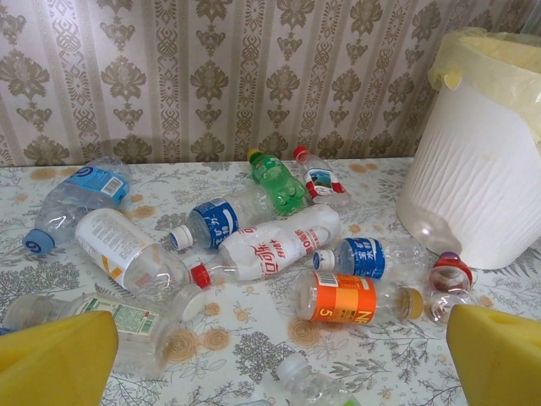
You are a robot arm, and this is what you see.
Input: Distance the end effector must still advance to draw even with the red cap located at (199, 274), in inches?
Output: 10.5
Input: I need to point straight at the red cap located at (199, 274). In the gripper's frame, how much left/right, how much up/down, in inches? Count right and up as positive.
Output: -3.8, -7.5
